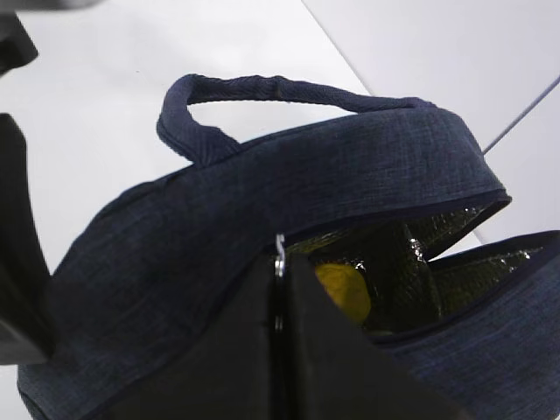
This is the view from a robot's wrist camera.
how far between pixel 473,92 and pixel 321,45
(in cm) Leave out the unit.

23.2

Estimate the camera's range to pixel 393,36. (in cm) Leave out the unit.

47.3

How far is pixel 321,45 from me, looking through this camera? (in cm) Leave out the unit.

57.1

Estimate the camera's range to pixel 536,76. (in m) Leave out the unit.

0.353

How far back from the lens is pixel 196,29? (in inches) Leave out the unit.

20.1

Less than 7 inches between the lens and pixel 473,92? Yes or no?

No

